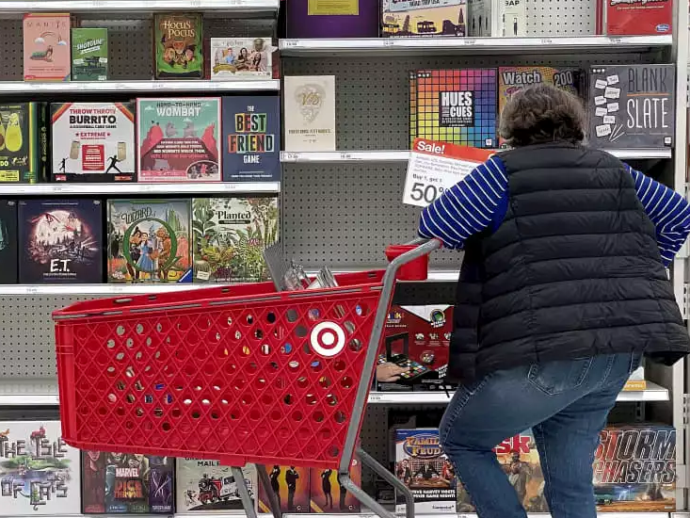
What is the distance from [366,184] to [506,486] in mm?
1647

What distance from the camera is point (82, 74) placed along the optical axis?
3627 mm

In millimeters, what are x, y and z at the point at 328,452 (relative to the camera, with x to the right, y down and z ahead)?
(-43, 486, 2647)

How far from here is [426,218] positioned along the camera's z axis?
265 centimetres

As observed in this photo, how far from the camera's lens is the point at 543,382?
2.65m

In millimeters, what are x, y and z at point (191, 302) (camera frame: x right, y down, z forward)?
(-381, 109, 2590)

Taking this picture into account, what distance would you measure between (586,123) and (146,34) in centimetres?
169

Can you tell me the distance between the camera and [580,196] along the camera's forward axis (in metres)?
2.67

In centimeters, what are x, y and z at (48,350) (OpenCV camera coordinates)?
(-118, 37, 411)

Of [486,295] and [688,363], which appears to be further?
[688,363]

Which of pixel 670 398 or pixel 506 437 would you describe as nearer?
pixel 506 437

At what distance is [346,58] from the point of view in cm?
411

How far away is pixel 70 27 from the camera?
141 inches

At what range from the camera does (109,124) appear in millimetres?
3631

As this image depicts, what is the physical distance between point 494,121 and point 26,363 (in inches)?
80.1

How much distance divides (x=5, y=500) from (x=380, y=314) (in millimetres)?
1856

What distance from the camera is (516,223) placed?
2648 millimetres

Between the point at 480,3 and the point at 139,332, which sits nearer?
the point at 139,332

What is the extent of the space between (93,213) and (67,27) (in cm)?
65

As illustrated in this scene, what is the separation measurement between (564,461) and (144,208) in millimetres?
1687

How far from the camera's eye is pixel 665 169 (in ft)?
12.7
